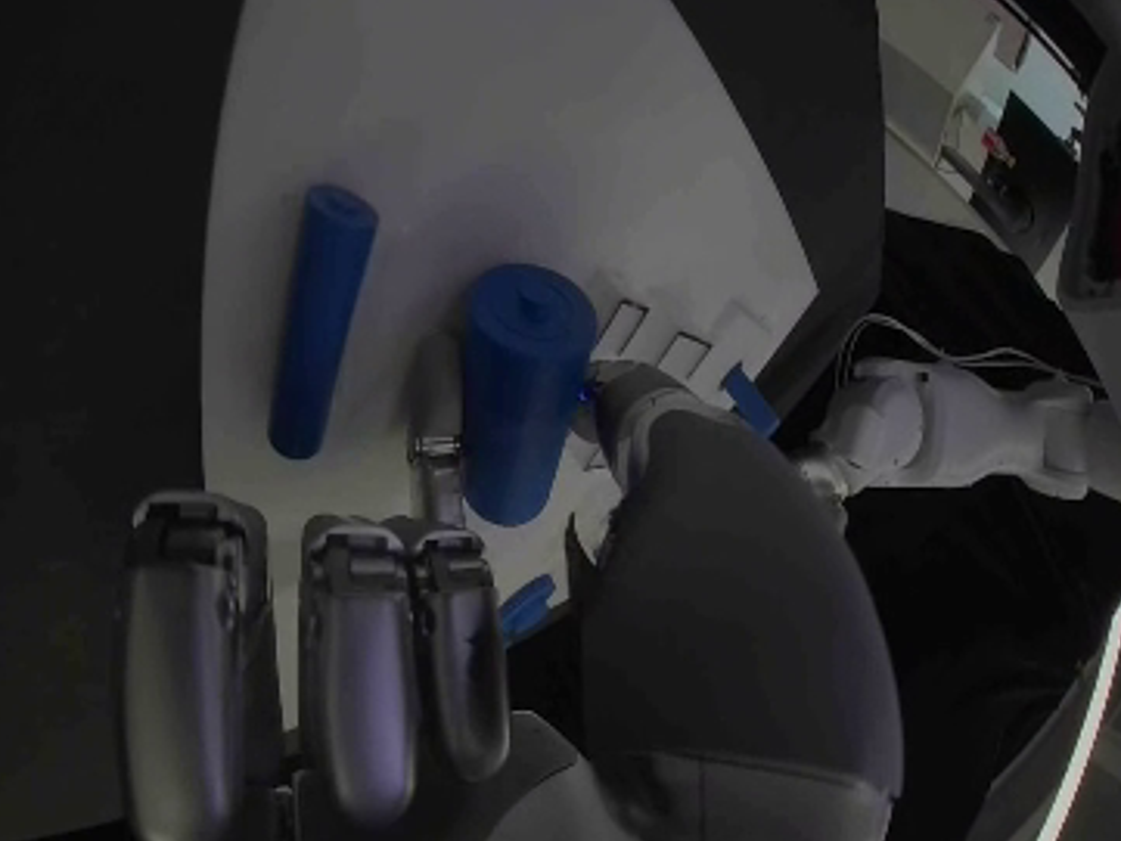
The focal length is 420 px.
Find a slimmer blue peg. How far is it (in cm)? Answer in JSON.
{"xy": [321, 321], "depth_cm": 7.1}
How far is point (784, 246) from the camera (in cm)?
18.3
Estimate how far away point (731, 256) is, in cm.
16.0
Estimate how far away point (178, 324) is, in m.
0.069
